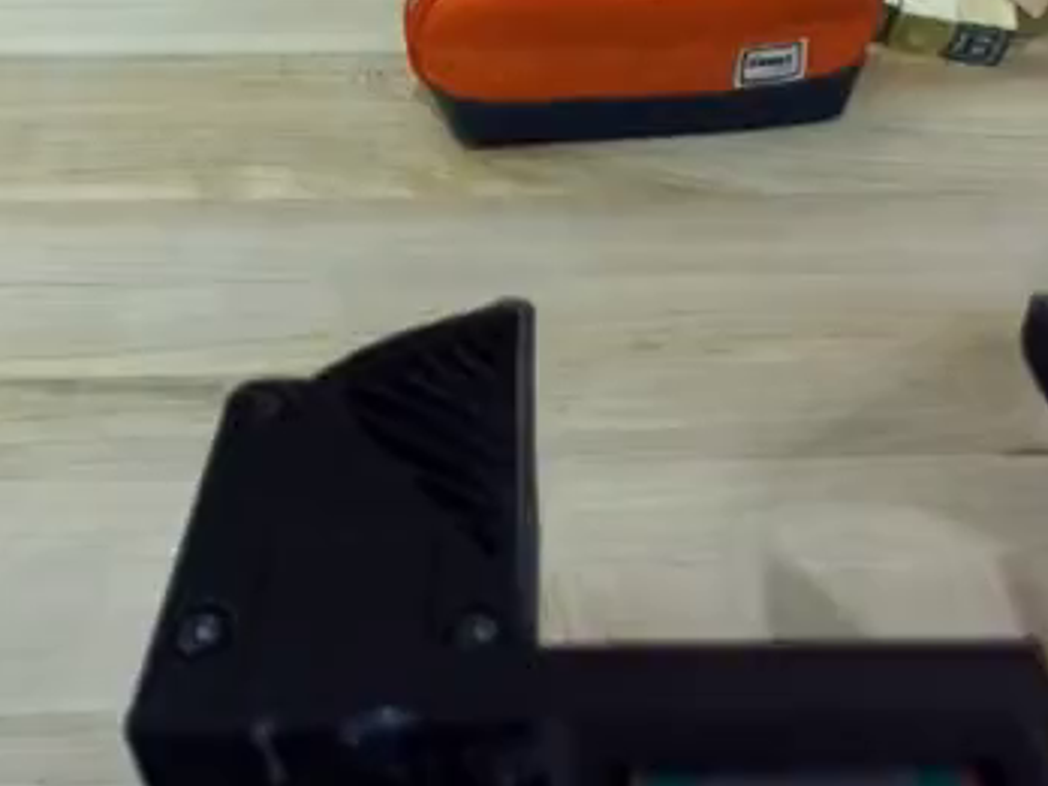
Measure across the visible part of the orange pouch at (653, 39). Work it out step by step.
True size ≈ 22.8 cm
Opposite edges: (411, 52), (874, 29)
Size in the image = √((874 - 411)² + (52 - 29)²) = 464 px
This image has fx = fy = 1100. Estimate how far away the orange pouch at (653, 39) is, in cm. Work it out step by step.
Distance = focal length · true size / size in the image = 1100 · 22.8 / 464 = 54.1 cm
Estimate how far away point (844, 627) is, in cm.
44.5
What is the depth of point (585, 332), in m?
0.507
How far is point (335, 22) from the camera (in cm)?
59.7
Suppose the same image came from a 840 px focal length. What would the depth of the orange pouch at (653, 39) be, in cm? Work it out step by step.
Distance = focal length · true size / size in the image = 840 · 22.8 / 464 = 41.3 cm
